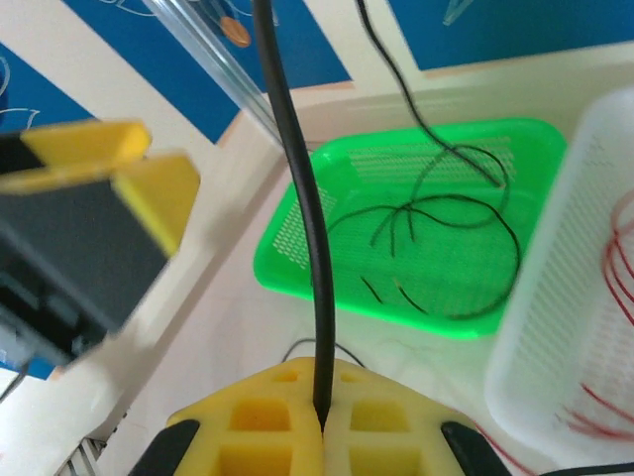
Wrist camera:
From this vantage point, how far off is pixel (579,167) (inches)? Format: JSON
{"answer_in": 14.4}

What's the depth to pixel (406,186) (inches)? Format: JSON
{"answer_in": 23.3}

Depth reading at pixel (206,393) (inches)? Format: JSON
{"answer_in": 24.2}

